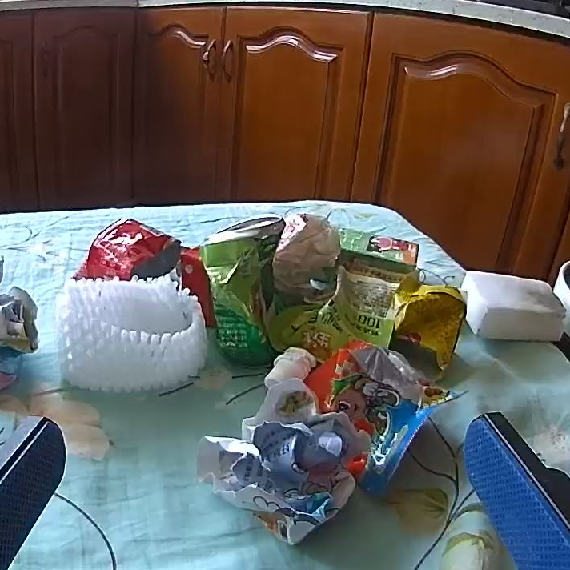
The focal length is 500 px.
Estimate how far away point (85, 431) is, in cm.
22.4
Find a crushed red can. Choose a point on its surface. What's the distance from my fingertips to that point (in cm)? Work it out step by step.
Where the fingertips would meet: pixel (259, 406), depth ~ 13.1 cm
Crushed red can: pixel (130, 247), depth ~ 28.8 cm
Ahead = object depth - fingertip depth = 28.8 - 13.1 = 15.7 cm
Right of the fingertips ~ -7.8 cm
Down from the fingertips ~ -5.2 cm
Distance = sqrt(ahead**2 + right**2 + down**2) = sqrt(15.7**2 + (-7.8)**2 + (-5.2)**2) = 18.3 cm
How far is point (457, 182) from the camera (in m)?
0.823
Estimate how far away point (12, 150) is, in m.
1.304
